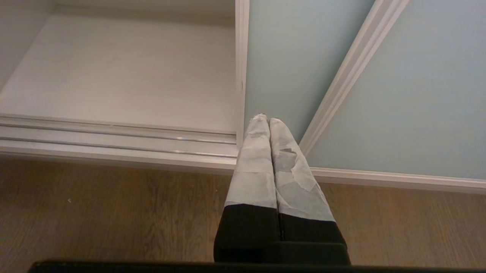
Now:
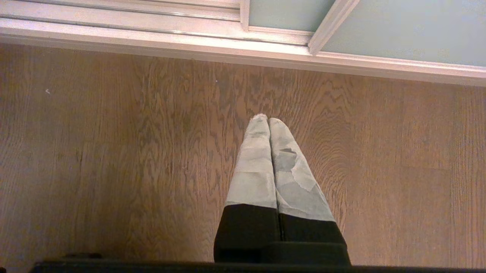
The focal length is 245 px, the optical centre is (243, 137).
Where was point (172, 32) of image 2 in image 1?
[181, 152]
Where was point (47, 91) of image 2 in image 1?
[69, 200]
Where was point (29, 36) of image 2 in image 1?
[67, 156]
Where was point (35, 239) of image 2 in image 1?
out of view
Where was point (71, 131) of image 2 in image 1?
[82, 237]
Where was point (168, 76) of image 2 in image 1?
[175, 187]
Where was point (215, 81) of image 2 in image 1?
[215, 190]
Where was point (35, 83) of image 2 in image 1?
[60, 194]
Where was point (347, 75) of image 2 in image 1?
[327, 183]
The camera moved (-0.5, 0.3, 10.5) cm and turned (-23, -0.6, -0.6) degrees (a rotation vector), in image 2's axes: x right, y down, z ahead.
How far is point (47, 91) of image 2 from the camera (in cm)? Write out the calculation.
Same point in image 1: (69, 200)
Lens distortion: small
With the camera's turn undone = (69, 200) rotated by (23, 0.6, 0.6) degrees = (76, 98)
Shift in x = 76 − 47 = 29 px
Pixels from centre = 76 − 243 = -167 px
Depth = (focal length × move right − pixels from centre × move ahead) / shift = (245 × (-0.5) − (-167) × 10.5) / 29 = (-122.5 − (-1753.5)) / 29 = 1631 / 29 = 56.2 cm
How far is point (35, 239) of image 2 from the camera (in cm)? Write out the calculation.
Same point in image 1: out of view, so can't triangulate
Estimated depth ≈ 55.1 cm
